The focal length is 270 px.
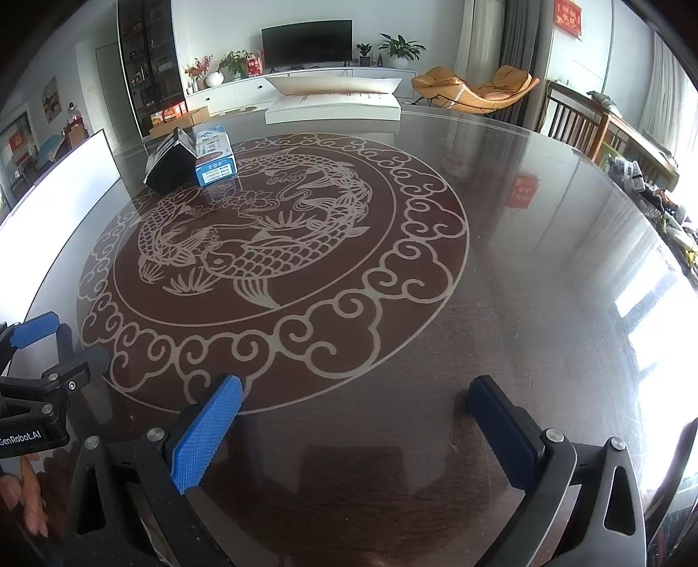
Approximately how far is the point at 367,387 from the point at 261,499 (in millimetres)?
69

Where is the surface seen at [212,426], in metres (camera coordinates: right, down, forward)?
(-0.051, 0.046, 0.080)

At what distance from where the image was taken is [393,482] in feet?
0.293

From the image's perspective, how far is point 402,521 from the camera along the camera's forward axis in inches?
3.11

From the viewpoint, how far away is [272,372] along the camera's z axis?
0.388ft

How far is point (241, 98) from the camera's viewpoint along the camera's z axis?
2017mm

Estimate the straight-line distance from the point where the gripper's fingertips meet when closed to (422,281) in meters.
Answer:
0.065

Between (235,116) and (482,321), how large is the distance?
54.4 cm

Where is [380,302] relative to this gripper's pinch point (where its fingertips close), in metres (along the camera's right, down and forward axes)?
(0.013, -0.035, 0.013)

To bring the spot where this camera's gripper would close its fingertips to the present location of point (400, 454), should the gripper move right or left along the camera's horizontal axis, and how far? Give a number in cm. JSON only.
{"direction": "right", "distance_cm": 1.8}

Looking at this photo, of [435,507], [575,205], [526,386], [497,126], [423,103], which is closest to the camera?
[435,507]

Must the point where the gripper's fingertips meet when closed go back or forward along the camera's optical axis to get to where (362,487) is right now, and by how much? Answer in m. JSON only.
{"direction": "back", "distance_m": 0.041}

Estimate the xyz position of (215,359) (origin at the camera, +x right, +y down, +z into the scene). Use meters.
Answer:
(-0.069, 0.030, 0.121)

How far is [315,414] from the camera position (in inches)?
4.22

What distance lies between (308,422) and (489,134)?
0.461 m

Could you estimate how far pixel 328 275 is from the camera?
153 mm

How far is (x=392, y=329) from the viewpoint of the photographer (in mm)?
132

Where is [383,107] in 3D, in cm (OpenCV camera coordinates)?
(4.5, -28.1, 32.0)

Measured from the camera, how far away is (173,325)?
0.132m

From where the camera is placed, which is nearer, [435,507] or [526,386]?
[435,507]

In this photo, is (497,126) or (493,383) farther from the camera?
(497,126)

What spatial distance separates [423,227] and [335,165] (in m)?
0.116

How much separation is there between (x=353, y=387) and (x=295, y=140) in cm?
29.6

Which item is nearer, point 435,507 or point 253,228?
point 435,507

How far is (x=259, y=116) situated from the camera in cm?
37.7

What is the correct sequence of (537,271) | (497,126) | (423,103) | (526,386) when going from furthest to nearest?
(423,103)
(497,126)
(537,271)
(526,386)

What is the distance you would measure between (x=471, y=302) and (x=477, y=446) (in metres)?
0.078
